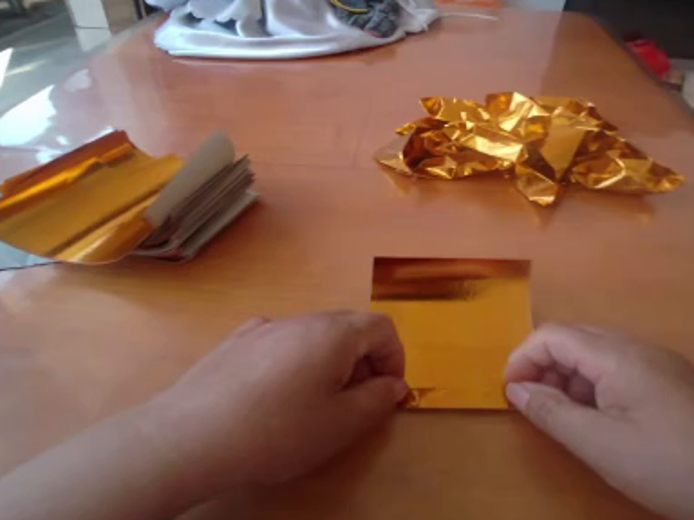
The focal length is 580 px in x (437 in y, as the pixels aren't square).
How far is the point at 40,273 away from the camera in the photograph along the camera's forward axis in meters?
0.444

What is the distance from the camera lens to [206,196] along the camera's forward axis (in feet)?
1.380

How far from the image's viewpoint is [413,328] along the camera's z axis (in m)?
0.723

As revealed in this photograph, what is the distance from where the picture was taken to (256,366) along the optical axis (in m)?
0.280

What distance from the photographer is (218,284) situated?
1.402 feet

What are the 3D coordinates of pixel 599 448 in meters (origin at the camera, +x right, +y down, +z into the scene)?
(0.112, 0.106, 0.282)

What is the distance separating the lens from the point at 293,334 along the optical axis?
0.300m

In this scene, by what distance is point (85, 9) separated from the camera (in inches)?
53.87

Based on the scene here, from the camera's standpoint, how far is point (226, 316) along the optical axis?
40.3cm

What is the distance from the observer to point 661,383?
0.271 m
